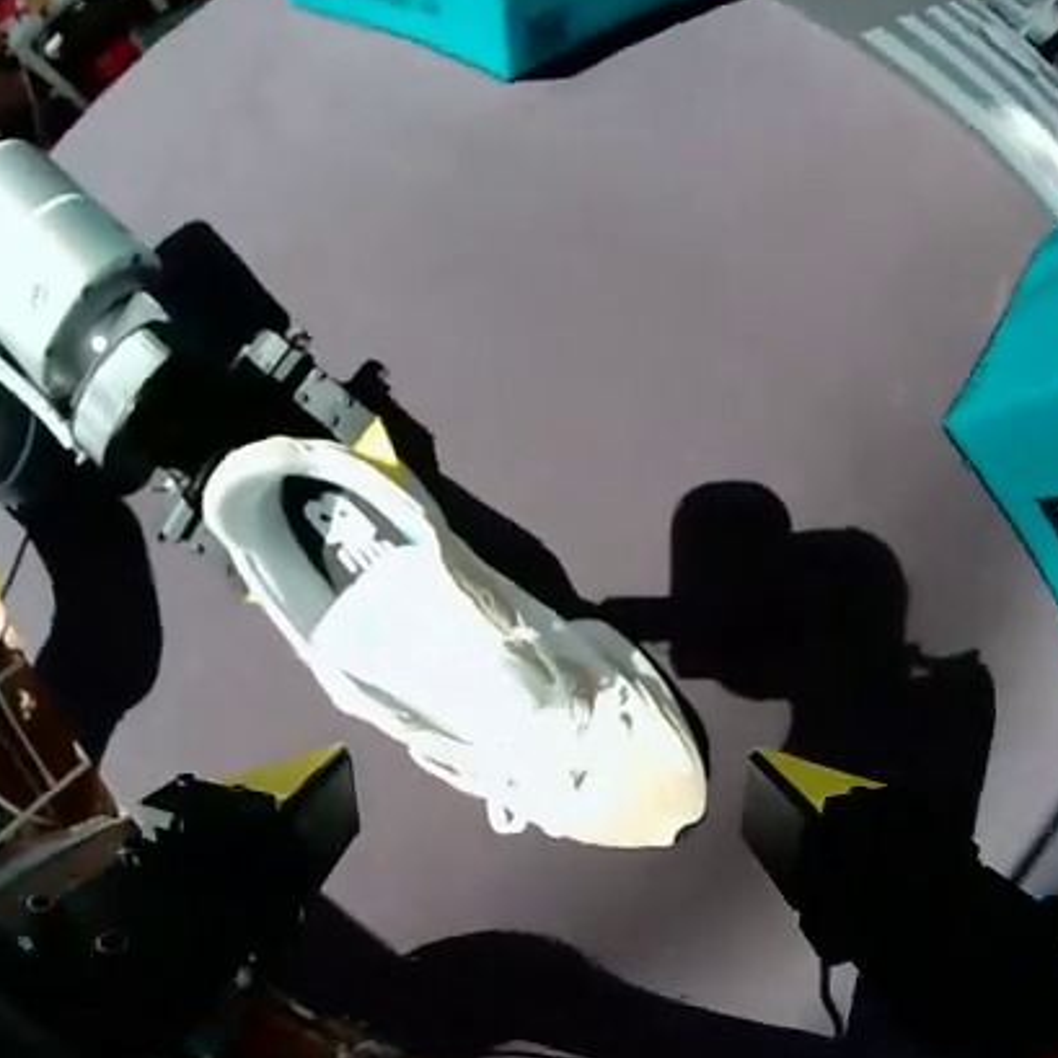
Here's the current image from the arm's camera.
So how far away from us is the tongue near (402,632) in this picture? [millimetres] It's roughly 198 millimetres from the lens.
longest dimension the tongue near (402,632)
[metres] Roughly 0.085 metres.
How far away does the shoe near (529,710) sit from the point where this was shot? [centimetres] Roughly 20.8 centimetres from the viewpoint.
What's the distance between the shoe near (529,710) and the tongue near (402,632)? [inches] 2.3 inches or so.
